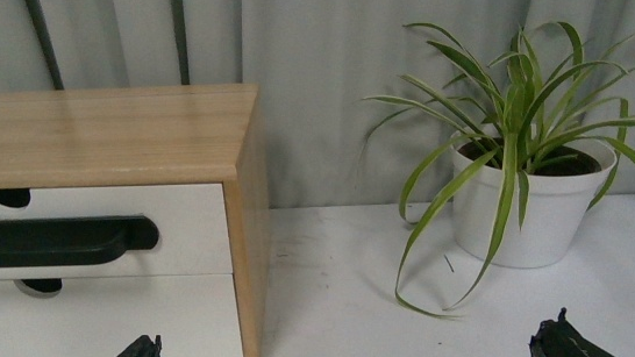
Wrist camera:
### Is the potted spider plant to your left, gripper-wise?
[1] Yes [2] No
2

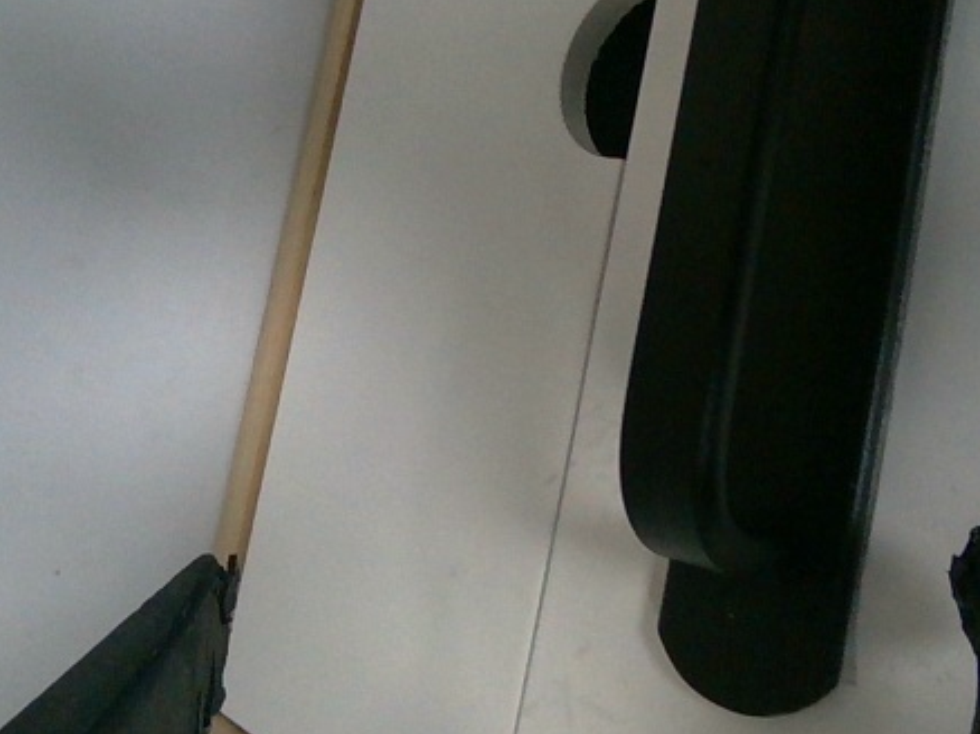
### Is the handle to your left, gripper-wise?
[1] Yes [2] No
2

